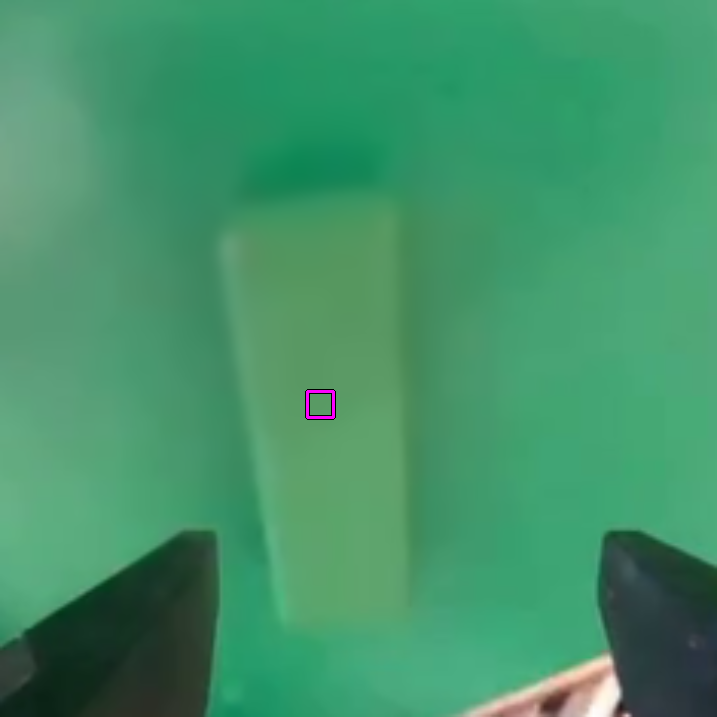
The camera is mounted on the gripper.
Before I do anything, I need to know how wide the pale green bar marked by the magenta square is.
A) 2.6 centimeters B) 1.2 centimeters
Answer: A) 2.6 centimeters
